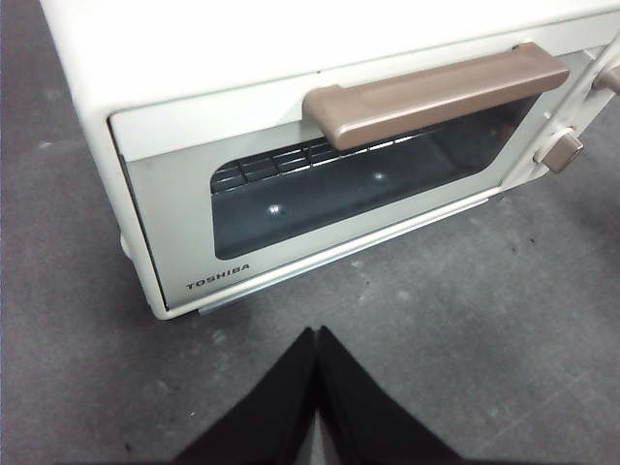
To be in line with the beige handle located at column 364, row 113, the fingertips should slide 1.8 centimetres to the right.
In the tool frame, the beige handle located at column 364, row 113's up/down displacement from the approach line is 5.4 centimetres up.
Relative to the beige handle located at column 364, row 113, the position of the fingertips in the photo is lower.
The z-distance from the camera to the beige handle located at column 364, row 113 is 17.6 centimetres.
